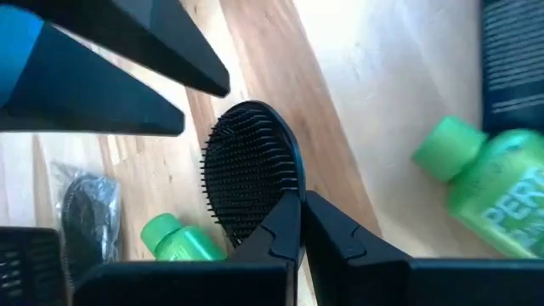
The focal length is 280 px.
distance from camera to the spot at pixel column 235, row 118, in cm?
About 13.0 cm
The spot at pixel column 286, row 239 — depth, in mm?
About 66 mm
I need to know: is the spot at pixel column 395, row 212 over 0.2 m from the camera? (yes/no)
No
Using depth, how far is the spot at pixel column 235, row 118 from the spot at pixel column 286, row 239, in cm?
About 7.6 cm
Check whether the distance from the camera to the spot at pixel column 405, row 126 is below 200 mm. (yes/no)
Yes
